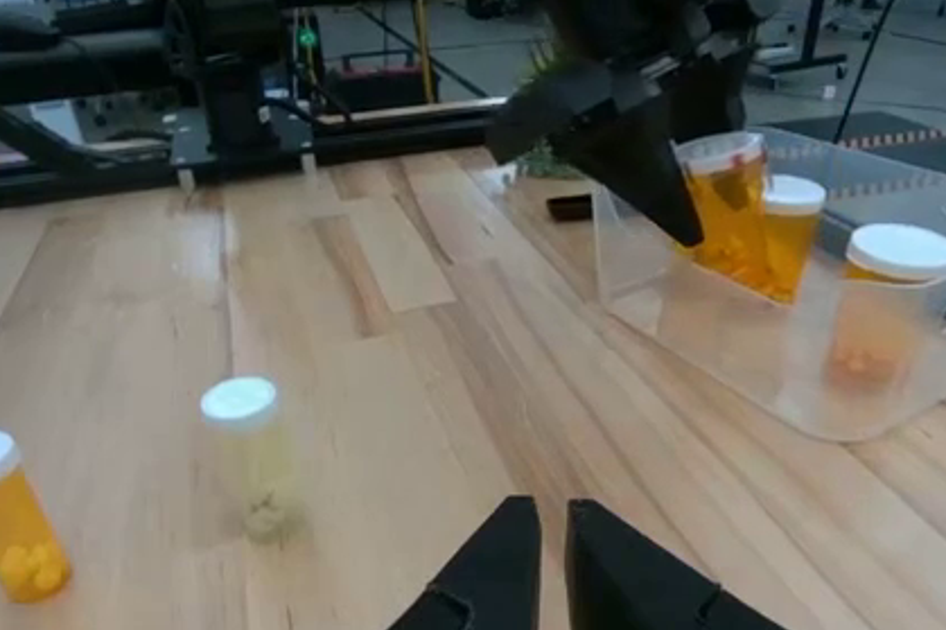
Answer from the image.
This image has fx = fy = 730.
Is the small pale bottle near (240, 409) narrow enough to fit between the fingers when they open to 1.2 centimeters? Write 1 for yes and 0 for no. 0
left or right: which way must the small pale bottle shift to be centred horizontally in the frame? Right.
